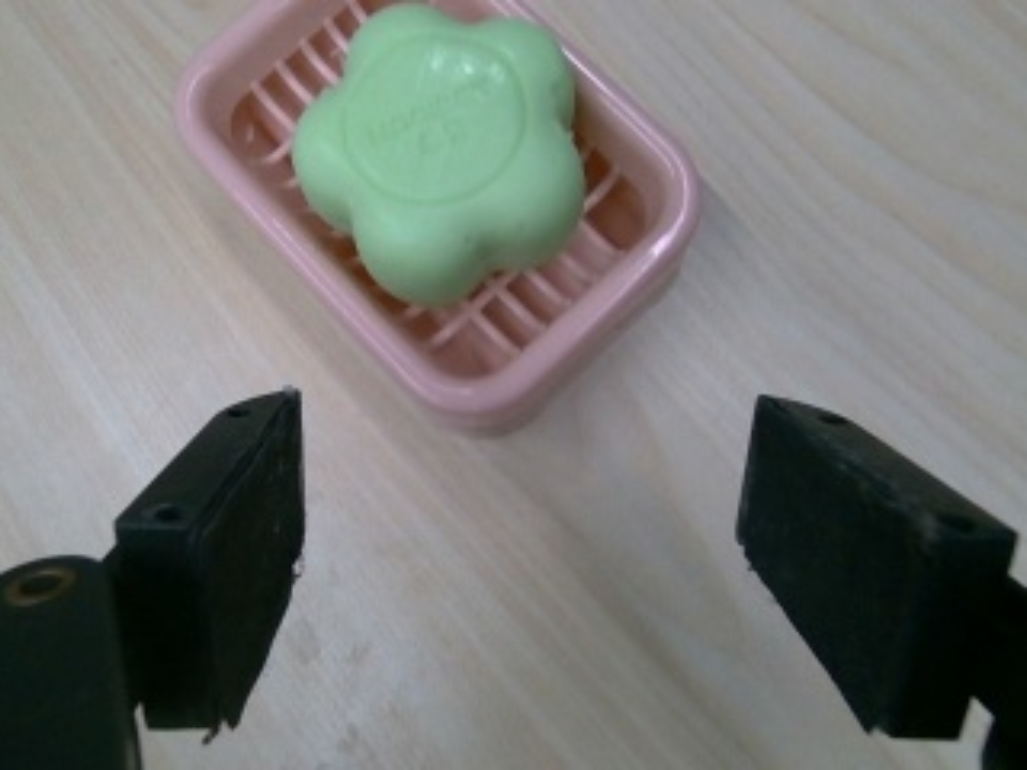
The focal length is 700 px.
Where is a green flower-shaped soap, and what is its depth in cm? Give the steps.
Location: (434, 152)
Endpoints: (311, 200), (574, 89)
Size in pixels = √((574 - 311)² + (200 - 89)²) = 285 px
Real size ≈ 6.2 cm
Distance = focal length · real size / size in pixels = 700 · 6.2 / 285 = 15.2 cm
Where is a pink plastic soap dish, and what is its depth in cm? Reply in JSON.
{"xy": [483, 354], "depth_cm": 17.6}
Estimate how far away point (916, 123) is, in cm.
18.6
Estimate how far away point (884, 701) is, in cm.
7.0
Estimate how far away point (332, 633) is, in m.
0.181
